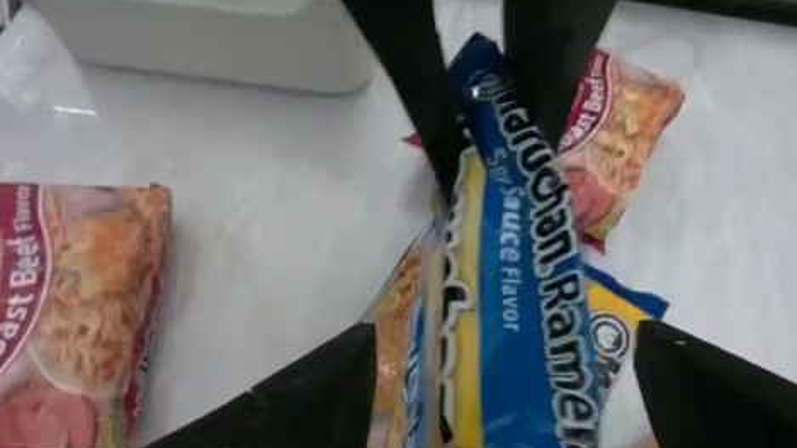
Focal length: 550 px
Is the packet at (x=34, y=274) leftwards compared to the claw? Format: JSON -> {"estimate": true}
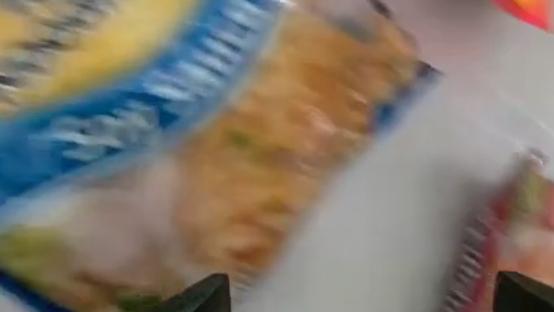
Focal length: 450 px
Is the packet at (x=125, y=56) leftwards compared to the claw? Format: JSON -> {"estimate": true}
